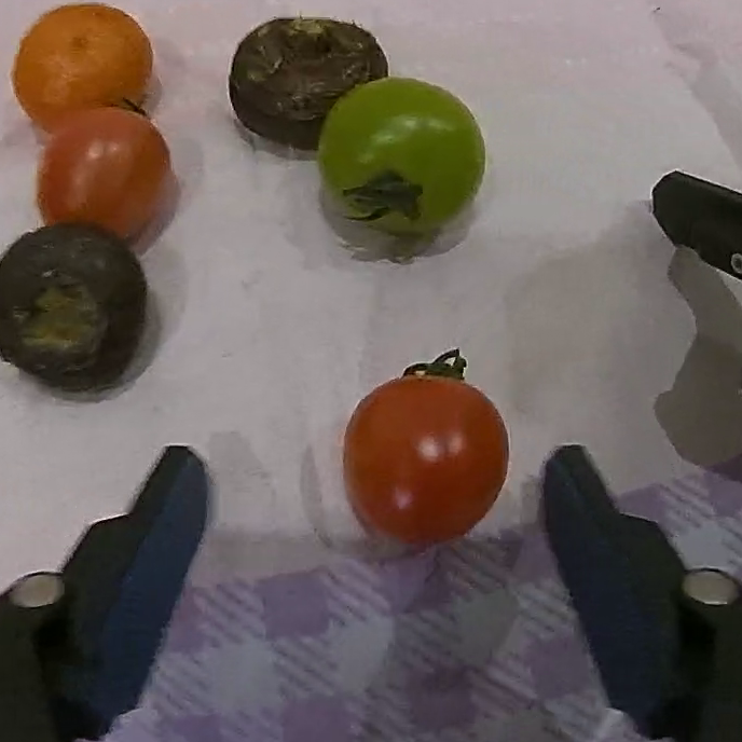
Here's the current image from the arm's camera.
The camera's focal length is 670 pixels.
| the red tomato at pixel (426, 441) breadth | 0.031 m |
| breadth of the green tomato at pixel (402, 149) | 0.036 m |
| depth reading for the dark fruit at pixel (67, 296) | 0.124 m |
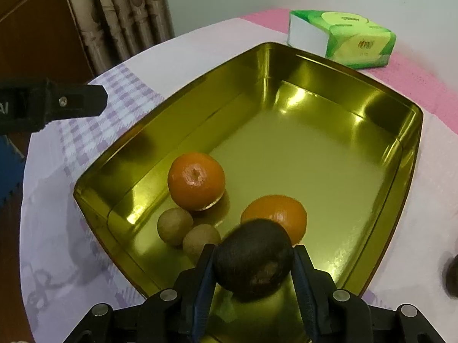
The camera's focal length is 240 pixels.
| the dark wrinkled fruit at pixel (253, 261) breadth | 0.034 m |
| depth reading for the green tissue pack | 0.224 m |
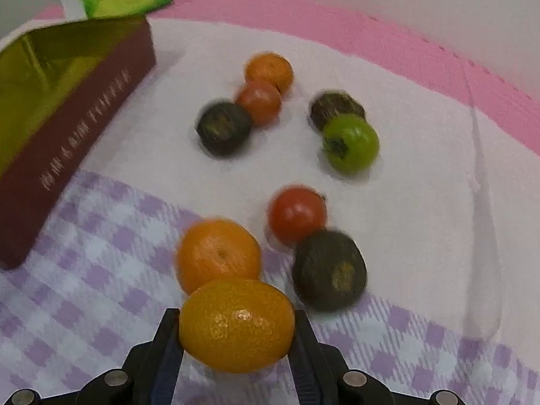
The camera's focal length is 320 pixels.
| the yellow-orange citrus fruit at pixel (236, 324) breadth | 0.038 m |
| depth reading for the yellow-orange citrus fruit at pixel (236, 324) | 0.097 m |
